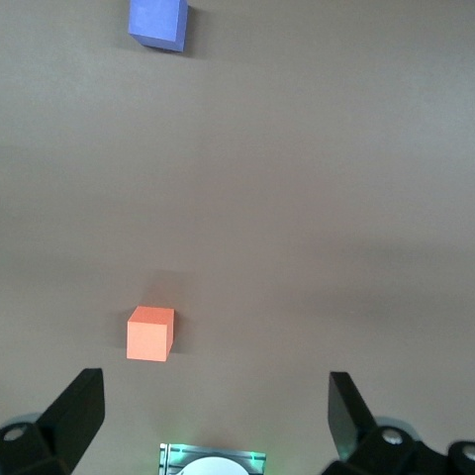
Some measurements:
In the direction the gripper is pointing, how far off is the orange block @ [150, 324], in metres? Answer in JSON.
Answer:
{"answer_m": 0.398}
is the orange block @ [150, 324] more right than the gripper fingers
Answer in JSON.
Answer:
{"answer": false}
